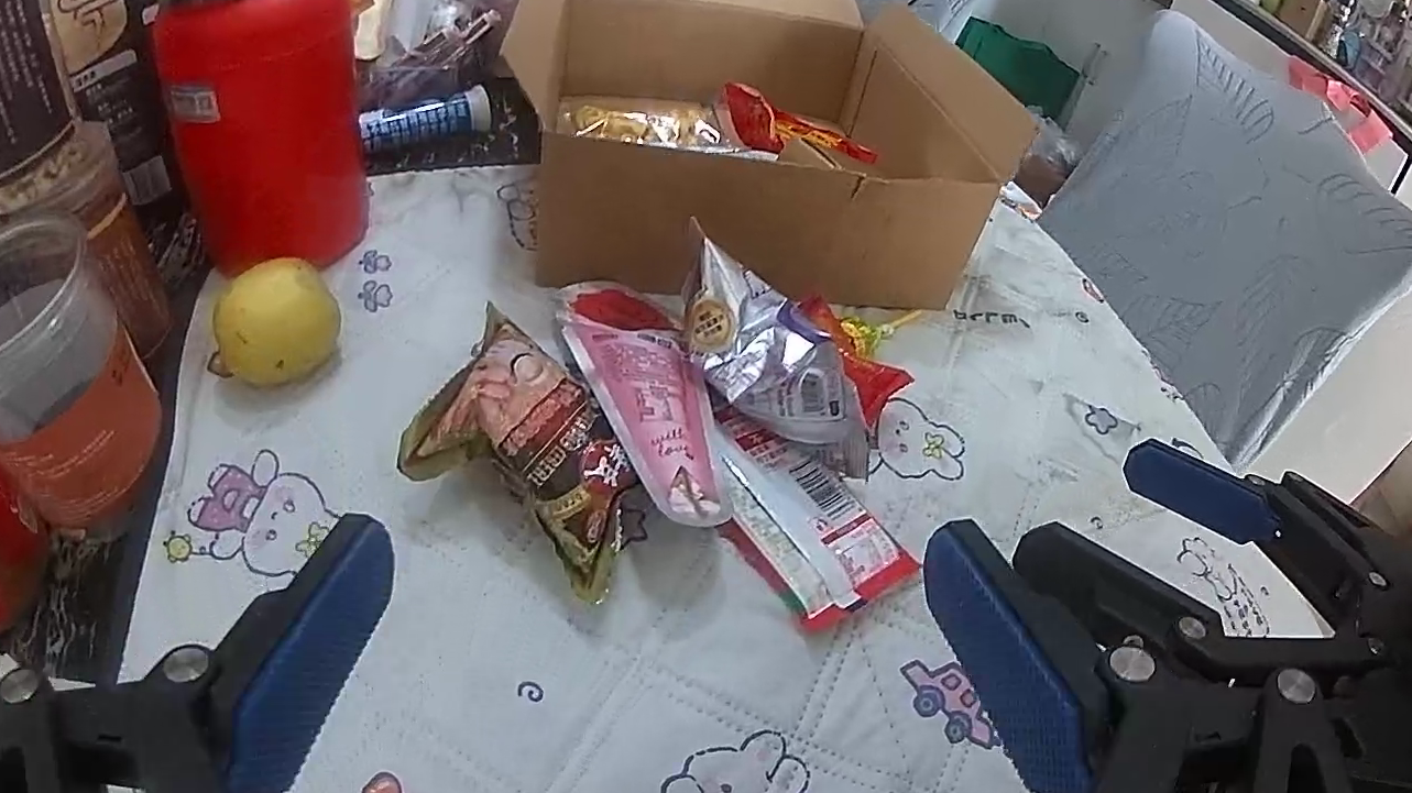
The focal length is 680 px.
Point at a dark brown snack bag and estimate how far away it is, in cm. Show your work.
Pixel: (517, 409)
Edges: (443, 387), (619, 508)
Apparent span = √((619 − 443)² + (508 − 387)²) = 214 px
Physical span ≈ 7.4 cm
Distance = focal length × physical span ÷ apparent span = 680 × 7.4 ÷ 214 = 23.5 cm
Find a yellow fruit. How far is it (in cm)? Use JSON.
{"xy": [278, 320], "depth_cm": 24.4}
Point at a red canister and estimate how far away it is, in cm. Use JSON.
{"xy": [254, 72], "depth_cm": 23.5}
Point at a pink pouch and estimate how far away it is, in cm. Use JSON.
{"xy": [627, 344], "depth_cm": 28.9}
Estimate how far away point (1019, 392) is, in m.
0.32
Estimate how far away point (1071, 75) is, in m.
1.86
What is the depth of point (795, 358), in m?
0.26
